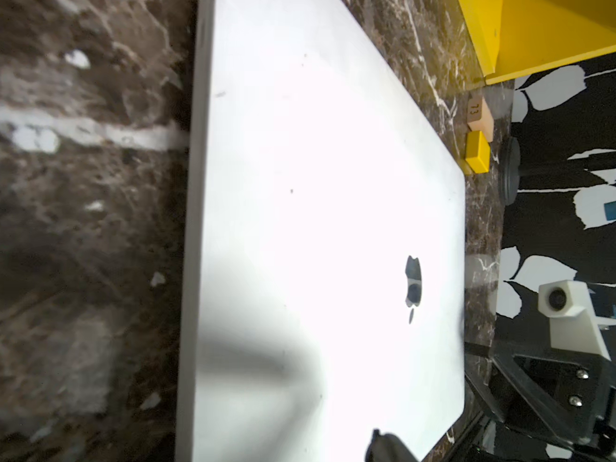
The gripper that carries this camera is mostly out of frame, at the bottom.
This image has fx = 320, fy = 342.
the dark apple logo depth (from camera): 19.8 centimetres
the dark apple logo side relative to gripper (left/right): Right
